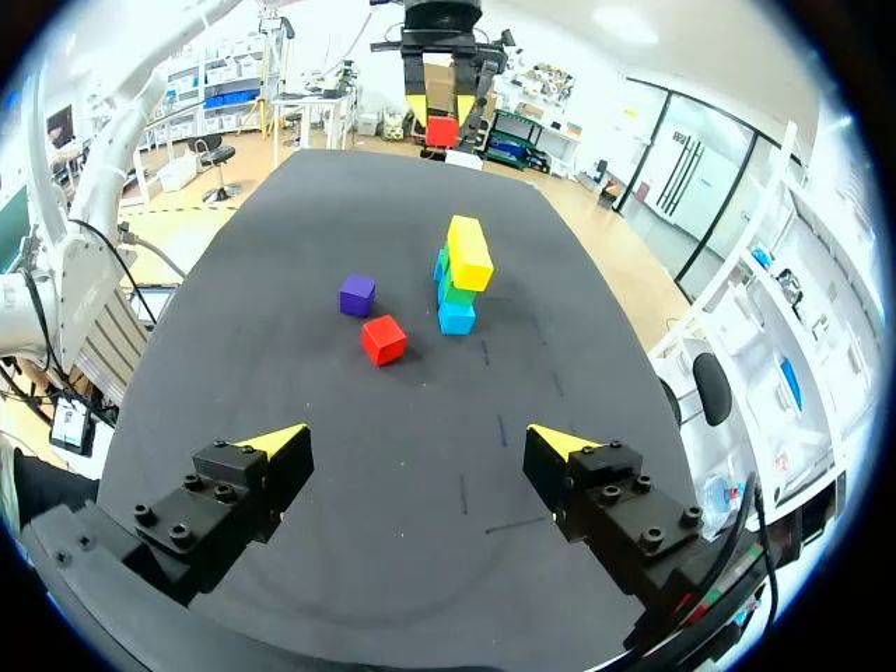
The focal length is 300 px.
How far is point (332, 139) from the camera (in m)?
2.409
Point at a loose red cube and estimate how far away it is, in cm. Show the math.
Location: (382, 339)
Edges: (371, 319), (396, 360)
Size in the image = sqrt((396 - 371)^2 + (360 - 319)^2) = 48 px
Actual size: about 4.4 cm
Distance = focal length * actual size / size in the image = 300 * 4.4 / 48 = 27.5 cm
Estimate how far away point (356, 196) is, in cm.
49.0
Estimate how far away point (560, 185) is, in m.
3.599
